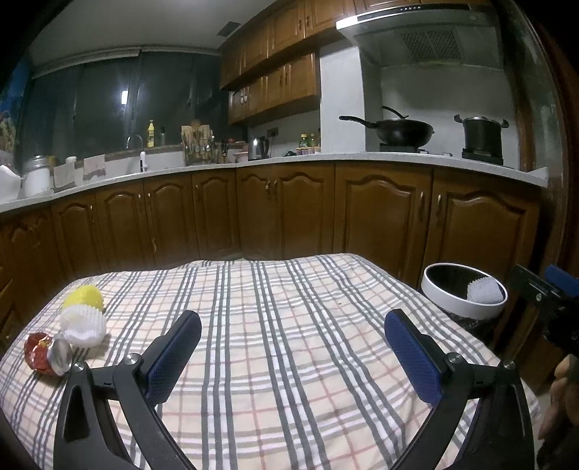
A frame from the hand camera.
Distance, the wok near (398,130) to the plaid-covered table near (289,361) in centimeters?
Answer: ~108.9 centimetres
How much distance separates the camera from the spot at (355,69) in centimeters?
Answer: The depth is 103.1 centimetres.
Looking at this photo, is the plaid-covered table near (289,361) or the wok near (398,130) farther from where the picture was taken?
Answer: The wok is further.
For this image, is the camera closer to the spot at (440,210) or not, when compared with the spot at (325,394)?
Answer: no
